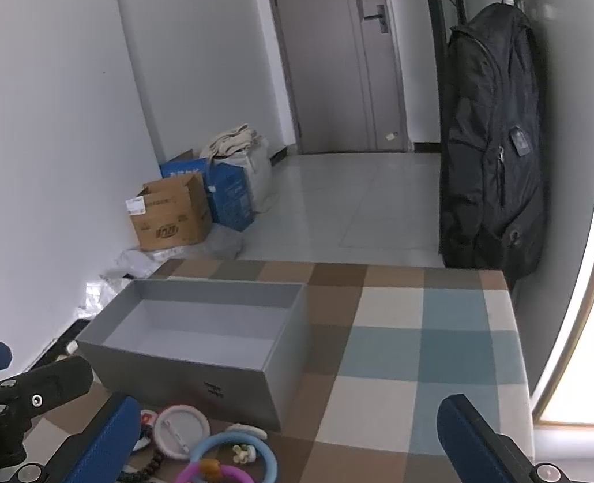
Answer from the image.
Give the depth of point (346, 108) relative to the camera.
Approximately 244.2 cm.

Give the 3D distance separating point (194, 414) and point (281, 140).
They're about 258.3 cm apart.

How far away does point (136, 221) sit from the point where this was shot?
It's about 121.5 cm away.

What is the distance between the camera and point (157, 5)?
132.4 cm.

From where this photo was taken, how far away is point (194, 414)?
21.8 cm from the camera.

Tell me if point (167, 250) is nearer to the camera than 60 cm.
no

